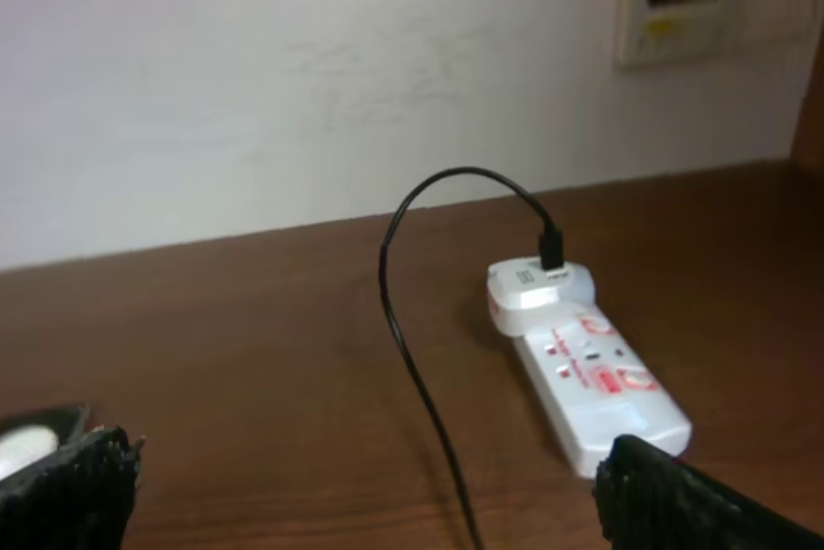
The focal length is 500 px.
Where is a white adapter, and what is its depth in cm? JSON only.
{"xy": [606, 399], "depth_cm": 28.6}
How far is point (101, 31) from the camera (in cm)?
50.5
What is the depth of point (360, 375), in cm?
37.0
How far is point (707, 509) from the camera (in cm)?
6.7
